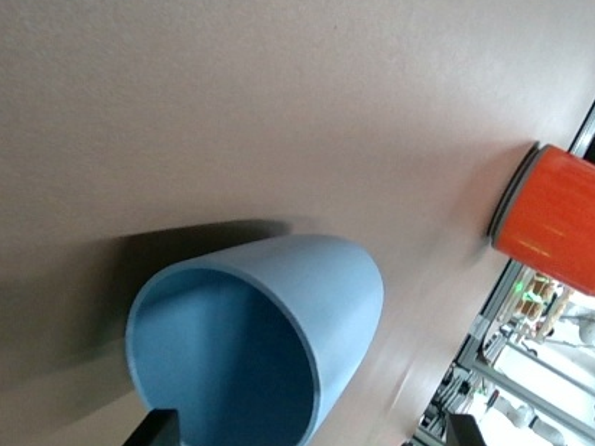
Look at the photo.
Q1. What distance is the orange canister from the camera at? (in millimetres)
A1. The orange canister has a depth from the camera of 738 mm.

